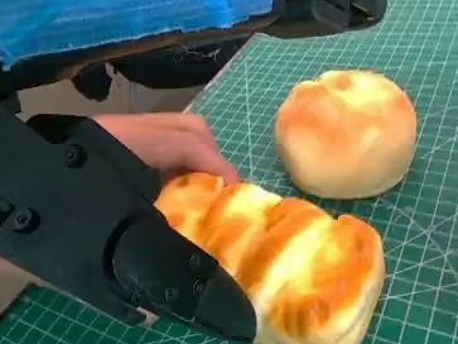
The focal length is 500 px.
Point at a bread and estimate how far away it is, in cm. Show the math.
Position in the image: (346, 123)
Edges: (275, 134), (415, 134)
Span in pixels = 415 − 275 = 140 px
Physical span ≈ 7.0 cm
Distance = focal length × physical span ÷ span in pixels = 500 × 7.0 ÷ 140 = 25.0 cm
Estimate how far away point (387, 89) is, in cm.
24.9
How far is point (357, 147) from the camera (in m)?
0.23
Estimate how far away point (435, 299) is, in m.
0.21
